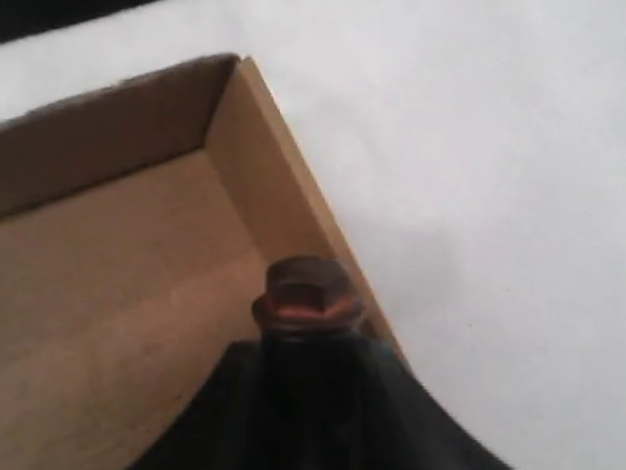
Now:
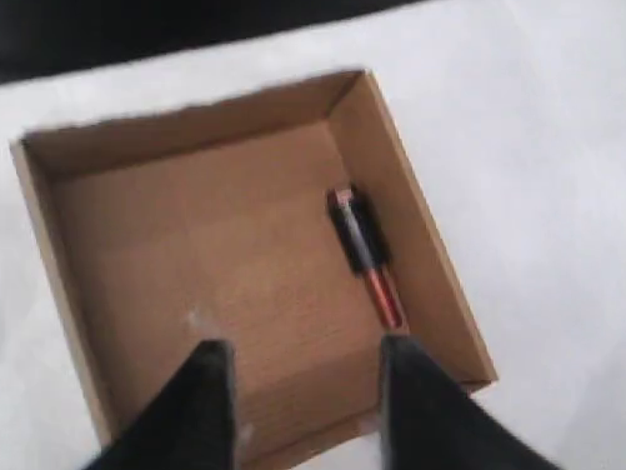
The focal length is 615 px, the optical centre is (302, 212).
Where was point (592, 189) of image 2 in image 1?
[618, 251]
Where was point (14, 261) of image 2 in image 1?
out of view
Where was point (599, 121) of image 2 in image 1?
[609, 152]
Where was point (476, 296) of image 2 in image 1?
hidden
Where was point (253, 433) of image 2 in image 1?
out of view
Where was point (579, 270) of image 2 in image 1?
[620, 378]
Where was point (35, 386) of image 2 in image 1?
out of view
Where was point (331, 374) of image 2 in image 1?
out of view
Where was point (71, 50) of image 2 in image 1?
out of view
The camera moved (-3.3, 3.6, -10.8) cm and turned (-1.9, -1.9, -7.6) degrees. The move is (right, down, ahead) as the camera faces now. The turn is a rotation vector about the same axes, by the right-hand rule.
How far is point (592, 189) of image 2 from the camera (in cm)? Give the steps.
Match in image 1: (618, 251)
Lens distortion: small
With the camera's turn undone = (618, 251) rotated by (1.9, 1.9, 7.6) degrees = (637, 275)
Parallax in y = 275 - 189 = 86 px
Pixels from centre = 275 - 212 = 63 px
Depth = (focal length × move down - pixels from centre × move ahead) / parallax = (615 × 3.6 - 63 × (-10.8)) / 86 = (2214 - (-680.4)) / 86 = 2894.4 / 86 = 33.7 cm
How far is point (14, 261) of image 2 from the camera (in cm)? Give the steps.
Match in image 1: out of view, so can't triangulate
Estimated depth ≈ 25.8 cm
